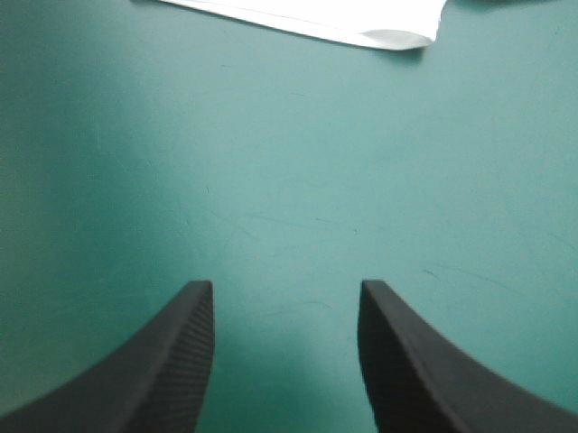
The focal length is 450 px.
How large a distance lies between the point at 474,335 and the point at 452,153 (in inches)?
3.77

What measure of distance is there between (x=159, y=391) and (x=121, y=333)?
143mm

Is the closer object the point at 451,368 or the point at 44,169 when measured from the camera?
the point at 451,368

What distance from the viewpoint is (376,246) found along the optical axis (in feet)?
0.748

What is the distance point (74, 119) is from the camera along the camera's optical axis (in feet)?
0.774

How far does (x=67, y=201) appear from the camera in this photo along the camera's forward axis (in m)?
0.221

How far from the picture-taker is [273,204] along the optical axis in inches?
9.03

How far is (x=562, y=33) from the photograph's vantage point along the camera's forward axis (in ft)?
0.923

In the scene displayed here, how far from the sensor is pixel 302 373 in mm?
205

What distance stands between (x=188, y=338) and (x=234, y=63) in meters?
0.193

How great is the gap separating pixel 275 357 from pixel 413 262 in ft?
0.272

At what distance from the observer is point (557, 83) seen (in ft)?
0.885

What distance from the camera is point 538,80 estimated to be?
0.269 metres

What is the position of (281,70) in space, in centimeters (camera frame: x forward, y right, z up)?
(25.6, -0.2, 7.1)

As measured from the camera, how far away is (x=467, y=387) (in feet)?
0.230

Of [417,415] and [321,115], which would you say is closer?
[417,415]

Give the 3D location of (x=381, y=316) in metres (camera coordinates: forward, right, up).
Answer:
(0.097, 0.021, -0.026)

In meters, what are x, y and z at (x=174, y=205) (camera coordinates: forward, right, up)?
(0.225, -0.056, -0.006)

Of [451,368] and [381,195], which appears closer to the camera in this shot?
[451,368]

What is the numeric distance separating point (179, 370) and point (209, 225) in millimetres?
138

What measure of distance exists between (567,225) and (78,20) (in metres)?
0.292
